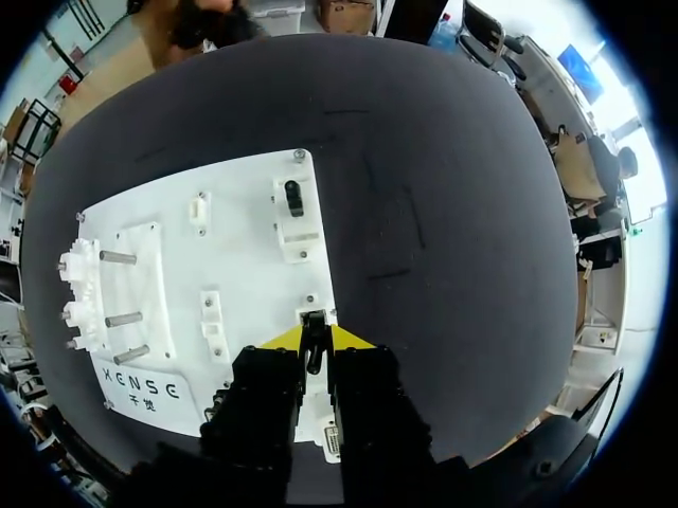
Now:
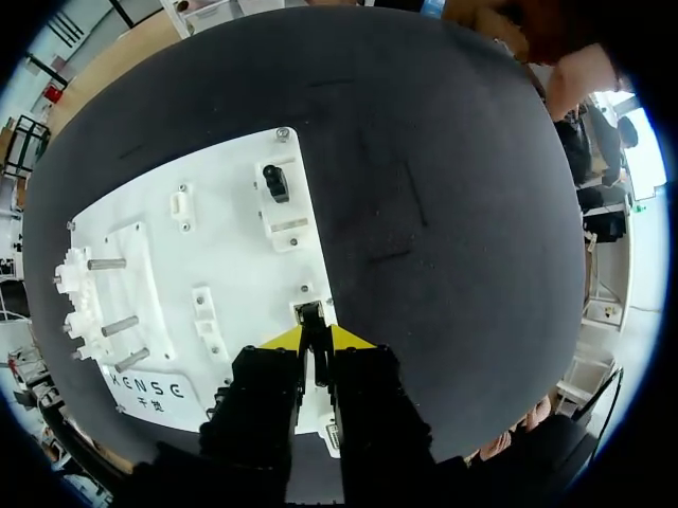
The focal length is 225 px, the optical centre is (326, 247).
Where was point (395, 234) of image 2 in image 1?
[396, 253]
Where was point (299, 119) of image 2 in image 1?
[314, 142]
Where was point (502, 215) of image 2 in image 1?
[496, 239]
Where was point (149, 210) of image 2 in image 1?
[165, 212]
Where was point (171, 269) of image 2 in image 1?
[181, 270]
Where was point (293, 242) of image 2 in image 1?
[303, 255]
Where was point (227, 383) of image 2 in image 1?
[226, 386]
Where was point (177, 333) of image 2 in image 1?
[180, 334]
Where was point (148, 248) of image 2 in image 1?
[161, 248]
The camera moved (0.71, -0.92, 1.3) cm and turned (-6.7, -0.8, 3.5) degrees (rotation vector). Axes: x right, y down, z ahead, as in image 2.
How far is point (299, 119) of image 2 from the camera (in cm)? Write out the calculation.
In image 1: (314, 142)
Lens distortion: too large to triangulate
Estimated depth ~ 16.1 cm
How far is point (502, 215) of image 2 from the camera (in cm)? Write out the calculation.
In image 1: (496, 239)
Lens distortion: too large to triangulate
Estimated depth ~ 17.2 cm
